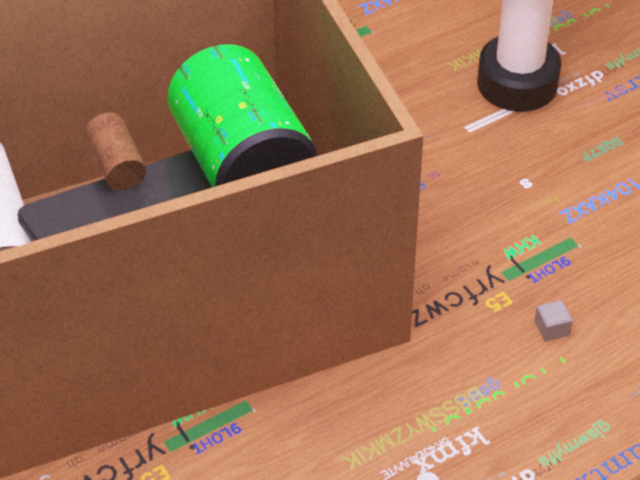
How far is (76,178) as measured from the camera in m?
1.323

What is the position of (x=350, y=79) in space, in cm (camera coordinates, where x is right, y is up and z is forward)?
(2.1, 11.3, 114.0)

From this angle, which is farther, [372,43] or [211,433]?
[372,43]

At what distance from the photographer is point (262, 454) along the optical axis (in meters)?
1.158

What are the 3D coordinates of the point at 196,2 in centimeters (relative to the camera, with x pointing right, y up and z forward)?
(-9.4, 18.2, 123.9)

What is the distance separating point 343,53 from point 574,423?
1.034 feet

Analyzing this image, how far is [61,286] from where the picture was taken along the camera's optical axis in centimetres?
102.5

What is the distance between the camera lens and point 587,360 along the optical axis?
3.977ft

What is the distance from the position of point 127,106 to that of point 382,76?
0.274 m

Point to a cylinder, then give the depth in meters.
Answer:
[115,151], 1.112 meters

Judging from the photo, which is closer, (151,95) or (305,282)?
(305,282)

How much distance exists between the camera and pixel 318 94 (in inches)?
48.30

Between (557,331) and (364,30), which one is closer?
(557,331)

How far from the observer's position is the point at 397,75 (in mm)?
1417

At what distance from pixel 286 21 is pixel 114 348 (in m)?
0.311

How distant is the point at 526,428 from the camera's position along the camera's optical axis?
3.845 ft

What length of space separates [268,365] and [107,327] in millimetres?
149

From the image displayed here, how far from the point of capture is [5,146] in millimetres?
1268
